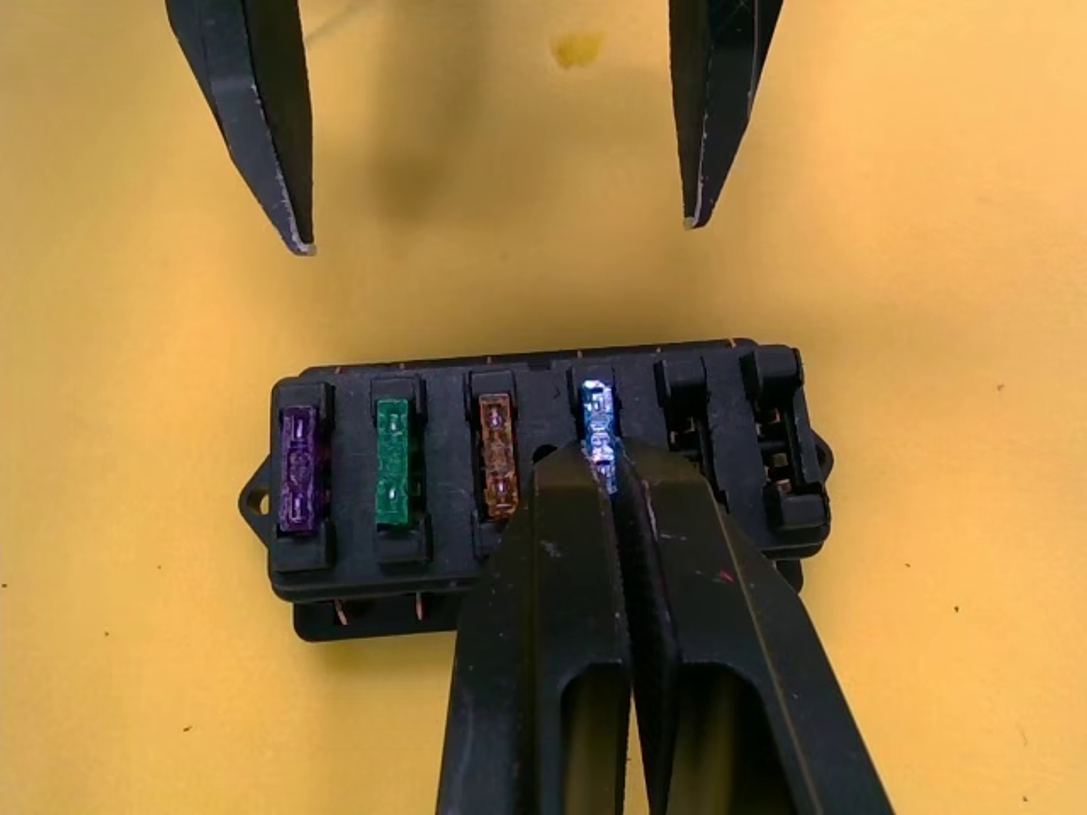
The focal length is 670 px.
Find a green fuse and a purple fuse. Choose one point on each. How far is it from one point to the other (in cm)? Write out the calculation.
Green fuse: pixel (394, 433), depth ≈ 10.2 cm
Purple fuse: pixel (299, 467), depth ≈ 10.0 cm
Difference across the image ≈ 1.5 cm
Depth difference = 10.2 − 10.0 = 0.2 cm
Total distance = √(difference across the image² + depth difference²) = √(1.5² + 0.2²) = 1.5 cm
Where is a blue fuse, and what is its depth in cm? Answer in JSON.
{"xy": [598, 406], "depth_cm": 10.7}
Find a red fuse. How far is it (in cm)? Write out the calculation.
Location: (496, 415)
Opposite edges: (493, 394), (503, 519)
Span in the image = √((503 − 493)² + (519 − 394)²) = 125 px
Physical span ≈ 2.0 cm
Distance = focal length × physical span ÷ span in the image = 670 × 2.0 ÷ 125 = 10.7 cm
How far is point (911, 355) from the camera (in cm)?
14.1
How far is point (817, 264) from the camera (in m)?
0.146
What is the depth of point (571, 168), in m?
0.153
